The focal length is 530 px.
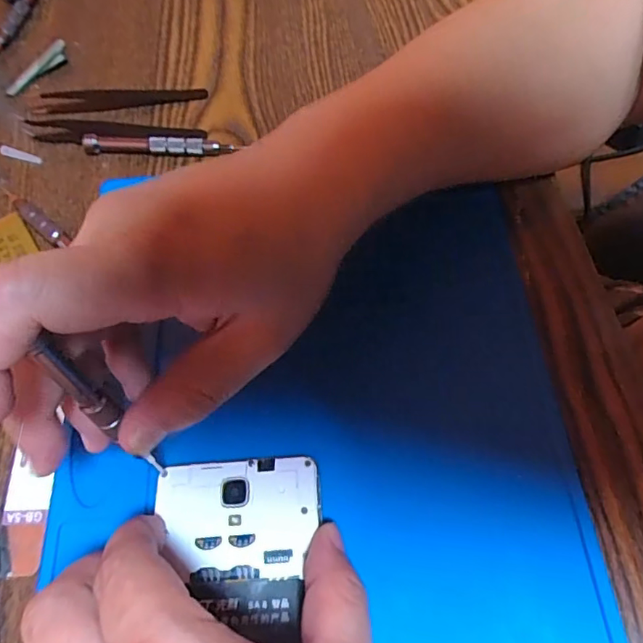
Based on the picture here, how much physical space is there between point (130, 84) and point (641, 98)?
0.320 metres

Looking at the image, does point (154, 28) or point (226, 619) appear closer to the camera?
point (226, 619)

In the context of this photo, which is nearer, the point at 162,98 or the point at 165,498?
the point at 165,498

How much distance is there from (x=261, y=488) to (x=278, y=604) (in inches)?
1.75

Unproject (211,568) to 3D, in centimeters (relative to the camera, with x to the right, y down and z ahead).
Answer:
(-4.4, 9.9, 21.0)

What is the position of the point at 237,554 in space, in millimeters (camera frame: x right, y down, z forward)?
(-34, 94, 212)

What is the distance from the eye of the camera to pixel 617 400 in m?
0.243

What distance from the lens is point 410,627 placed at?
0.208m

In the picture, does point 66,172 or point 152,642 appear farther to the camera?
point 66,172

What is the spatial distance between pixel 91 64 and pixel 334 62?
0.173m

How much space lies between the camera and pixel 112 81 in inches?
14.31

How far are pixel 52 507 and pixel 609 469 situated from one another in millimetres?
244

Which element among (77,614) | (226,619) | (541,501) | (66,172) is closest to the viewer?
(77,614)

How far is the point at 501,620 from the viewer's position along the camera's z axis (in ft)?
0.679

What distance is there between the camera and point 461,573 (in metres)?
0.218

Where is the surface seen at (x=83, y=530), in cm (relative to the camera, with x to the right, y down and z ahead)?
(-10.3, 9.0, 22.7)

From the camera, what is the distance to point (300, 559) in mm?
211

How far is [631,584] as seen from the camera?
21.0 centimetres

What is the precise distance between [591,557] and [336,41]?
34.9 cm

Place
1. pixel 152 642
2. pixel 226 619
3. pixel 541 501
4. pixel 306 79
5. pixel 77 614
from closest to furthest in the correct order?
pixel 152 642 < pixel 77 614 < pixel 226 619 < pixel 541 501 < pixel 306 79

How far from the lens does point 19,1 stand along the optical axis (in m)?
0.396

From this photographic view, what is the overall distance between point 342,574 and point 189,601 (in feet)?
0.197

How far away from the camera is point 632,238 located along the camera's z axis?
24.14 inches
